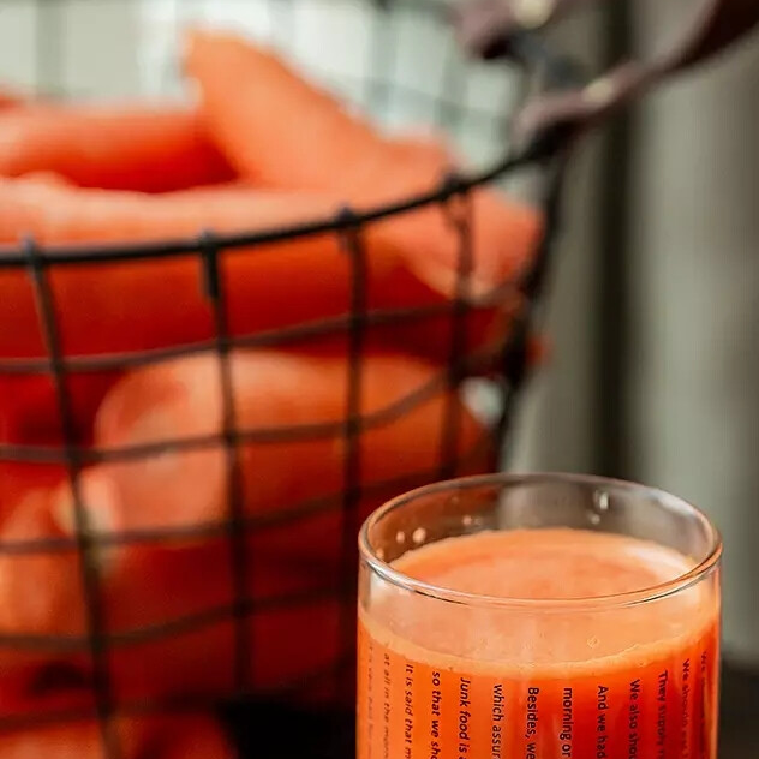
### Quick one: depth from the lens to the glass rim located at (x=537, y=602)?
50.6 centimetres

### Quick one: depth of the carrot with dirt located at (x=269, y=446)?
63.9 centimetres

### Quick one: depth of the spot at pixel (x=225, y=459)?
63.6 centimetres

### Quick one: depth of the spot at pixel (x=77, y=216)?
62.9 centimetres

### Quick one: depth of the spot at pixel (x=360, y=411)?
65.1 centimetres

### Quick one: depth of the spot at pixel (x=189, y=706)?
68.3 centimetres

